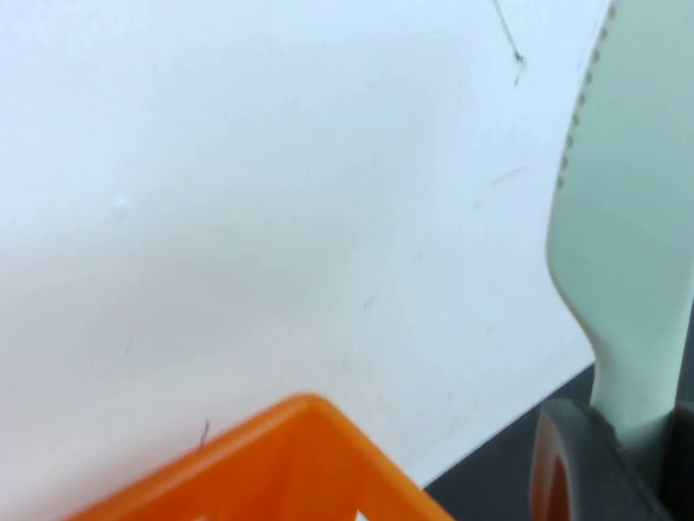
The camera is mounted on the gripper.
How far away does pixel (107, 483) sit from the point where this was shot? A rough figure will do.
Answer:
188 millimeters
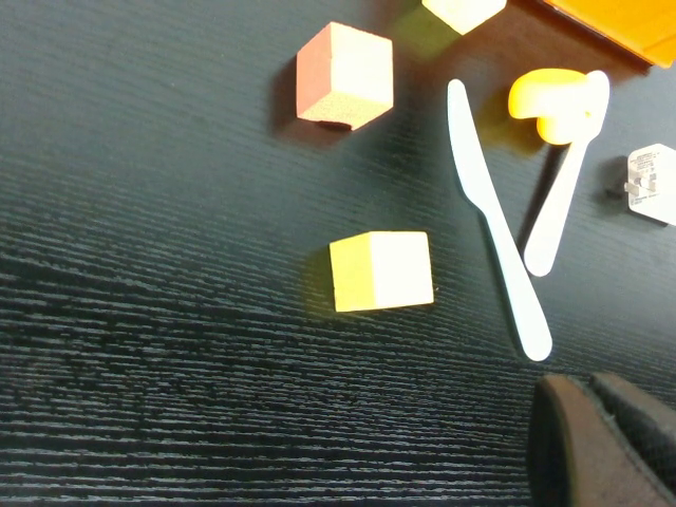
How far away does pixel (324, 115) sit from the point where this was shot? A rough figure will do.
Answer:
344 millimeters
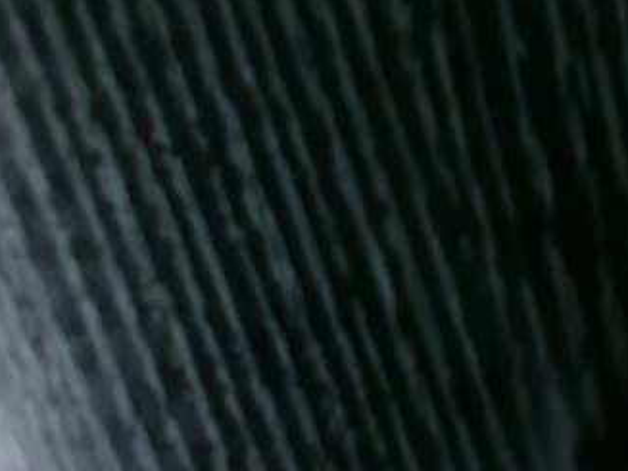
How far away does pixel (486, 387) sit from the point where this was shot? A rough figure will do.
Answer:
121 millimeters
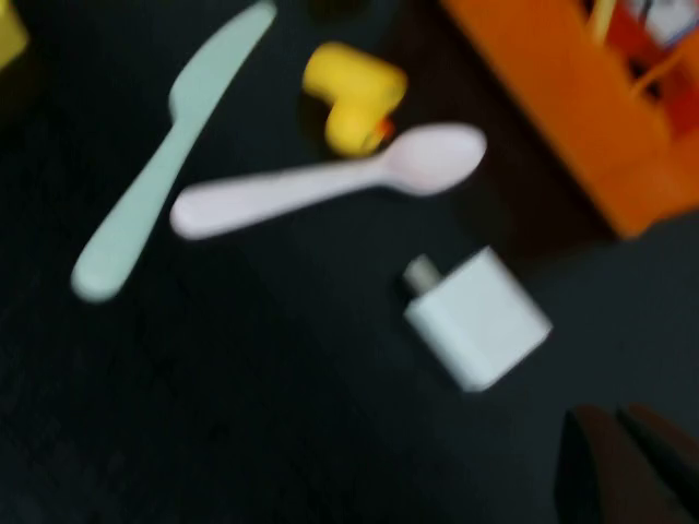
How far away does pixel (558, 277) sit from the point where this was shot? A rough figure will do.
Answer:
378 millimeters
